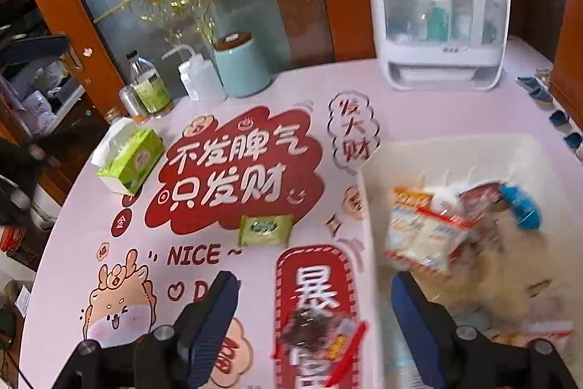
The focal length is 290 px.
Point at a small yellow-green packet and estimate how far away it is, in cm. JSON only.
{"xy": [257, 229], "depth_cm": 37.0}
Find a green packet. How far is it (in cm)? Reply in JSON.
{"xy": [125, 175], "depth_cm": 45.8}
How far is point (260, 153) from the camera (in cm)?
48.4
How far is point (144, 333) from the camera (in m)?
0.319
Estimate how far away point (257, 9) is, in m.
0.562
